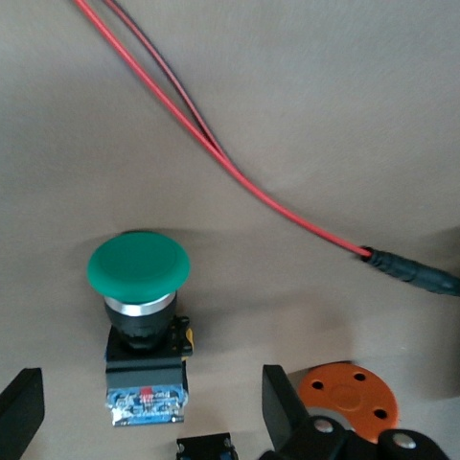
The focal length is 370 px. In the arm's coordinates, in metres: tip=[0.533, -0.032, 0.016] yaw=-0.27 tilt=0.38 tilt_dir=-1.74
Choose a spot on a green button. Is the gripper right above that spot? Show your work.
Green button: pixel (138, 316)
Going straight down, the gripper lands at: (155, 374)
Offset right in the picture: about -0.005 m
Offset up in the picture: about 0.039 m
Picture right, in the arm's axes = (cos(yaw), sin(yaw)) = (cos(-0.27), sin(-0.27)) = (0.964, -0.267)
Picture up, in the arm's axes = (-sin(yaw), cos(yaw)) = (0.267, 0.964)
Move = offset right * picture right + offset up * picture up = -0.005 * (0.964, -0.267) + 0.039 * (0.267, 0.964) = (0.006, 0.039) m
Goal = tip + move = (0.533, -0.032) + (0.006, 0.039) = (0.539, 0.007) m
Length of the move = sqrt(0.006^2 + 0.039^2) = 0.039 m
Lined up (within 0.02 m)? 0.039 >= 0.02, so no
